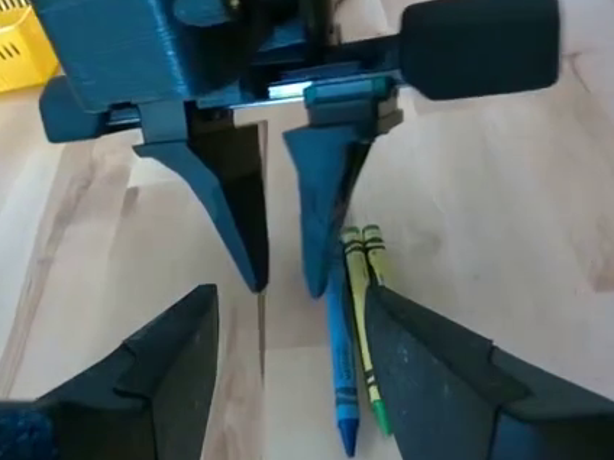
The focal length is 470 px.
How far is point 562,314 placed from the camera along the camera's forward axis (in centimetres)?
19.1

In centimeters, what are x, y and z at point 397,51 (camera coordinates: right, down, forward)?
(2.7, -5.5, 14.8)

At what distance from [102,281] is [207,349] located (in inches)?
6.64

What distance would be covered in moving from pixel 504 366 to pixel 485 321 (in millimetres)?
129

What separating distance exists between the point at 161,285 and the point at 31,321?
0.070 meters

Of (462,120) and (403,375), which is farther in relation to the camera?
(462,120)

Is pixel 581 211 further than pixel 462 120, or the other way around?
pixel 462 120

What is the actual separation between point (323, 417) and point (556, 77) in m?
0.133

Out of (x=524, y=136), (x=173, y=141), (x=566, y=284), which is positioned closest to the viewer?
(x=173, y=141)

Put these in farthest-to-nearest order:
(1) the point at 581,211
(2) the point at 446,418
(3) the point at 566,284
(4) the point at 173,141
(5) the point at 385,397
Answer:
(1) the point at 581,211, (3) the point at 566,284, (4) the point at 173,141, (5) the point at 385,397, (2) the point at 446,418

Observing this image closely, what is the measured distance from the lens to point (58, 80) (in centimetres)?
18.4

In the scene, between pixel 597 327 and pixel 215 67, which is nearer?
pixel 215 67

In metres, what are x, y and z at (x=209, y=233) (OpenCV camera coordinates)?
(-0.052, 0.002, 0.242)

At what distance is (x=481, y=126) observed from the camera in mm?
262

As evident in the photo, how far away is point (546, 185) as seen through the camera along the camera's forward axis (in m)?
0.230

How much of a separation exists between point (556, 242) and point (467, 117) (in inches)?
3.50

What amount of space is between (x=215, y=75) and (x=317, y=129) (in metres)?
0.048

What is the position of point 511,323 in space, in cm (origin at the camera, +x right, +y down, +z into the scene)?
(7.8, 3.6, 19.1)

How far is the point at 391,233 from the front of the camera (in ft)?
0.742

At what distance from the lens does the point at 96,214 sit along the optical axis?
0.866 feet

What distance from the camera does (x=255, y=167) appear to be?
0.691 ft

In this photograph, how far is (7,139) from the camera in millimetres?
330

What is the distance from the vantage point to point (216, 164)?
181mm
